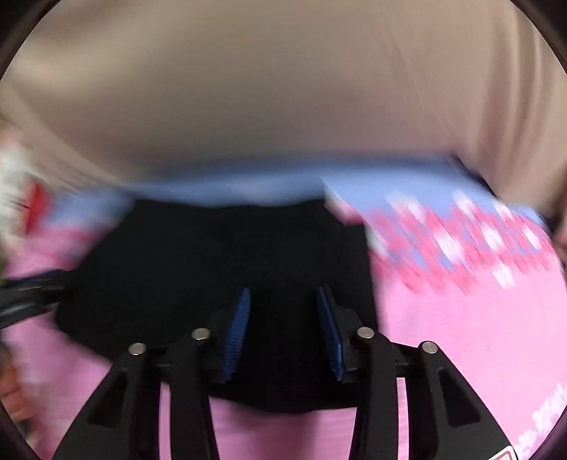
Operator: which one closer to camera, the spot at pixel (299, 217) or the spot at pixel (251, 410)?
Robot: The spot at pixel (251, 410).
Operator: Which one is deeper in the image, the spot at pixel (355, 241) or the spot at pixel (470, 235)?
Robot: The spot at pixel (470, 235).
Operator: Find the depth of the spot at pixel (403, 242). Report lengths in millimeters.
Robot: 209 millimetres.
